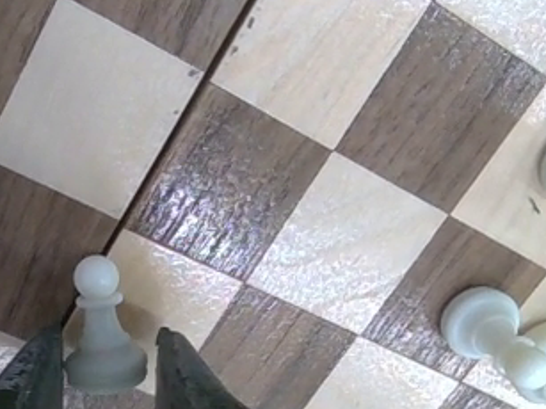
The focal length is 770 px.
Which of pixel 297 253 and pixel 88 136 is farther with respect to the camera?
pixel 297 253

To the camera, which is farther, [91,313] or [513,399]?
[513,399]

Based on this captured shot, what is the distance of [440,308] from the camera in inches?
6.75

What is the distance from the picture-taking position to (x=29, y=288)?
140 mm

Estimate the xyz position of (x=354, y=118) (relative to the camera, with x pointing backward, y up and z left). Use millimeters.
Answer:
(-148, 16, -14)

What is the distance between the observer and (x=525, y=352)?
0.156 meters

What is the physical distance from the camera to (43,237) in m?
0.137

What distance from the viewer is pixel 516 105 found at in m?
0.158

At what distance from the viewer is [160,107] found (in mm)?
136

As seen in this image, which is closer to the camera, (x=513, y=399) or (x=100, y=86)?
(x=100, y=86)

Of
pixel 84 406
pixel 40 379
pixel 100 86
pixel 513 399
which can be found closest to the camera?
pixel 40 379

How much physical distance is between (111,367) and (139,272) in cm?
1.9

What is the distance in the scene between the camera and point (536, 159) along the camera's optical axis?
0.539 feet

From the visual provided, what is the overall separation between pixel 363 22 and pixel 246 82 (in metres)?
0.023

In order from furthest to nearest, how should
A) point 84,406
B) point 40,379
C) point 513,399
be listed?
point 513,399
point 84,406
point 40,379

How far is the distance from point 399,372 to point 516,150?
52mm

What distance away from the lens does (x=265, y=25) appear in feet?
0.447

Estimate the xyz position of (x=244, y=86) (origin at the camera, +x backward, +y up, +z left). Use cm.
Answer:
(-13.9, 2.1, 0.6)

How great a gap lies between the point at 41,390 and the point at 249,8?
7.2 centimetres

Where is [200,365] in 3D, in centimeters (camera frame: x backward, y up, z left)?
(-12.2, -2.6, 1.2)

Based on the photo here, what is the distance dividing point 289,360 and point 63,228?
0.188 feet

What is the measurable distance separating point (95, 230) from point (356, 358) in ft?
0.213

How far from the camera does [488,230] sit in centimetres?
16.7
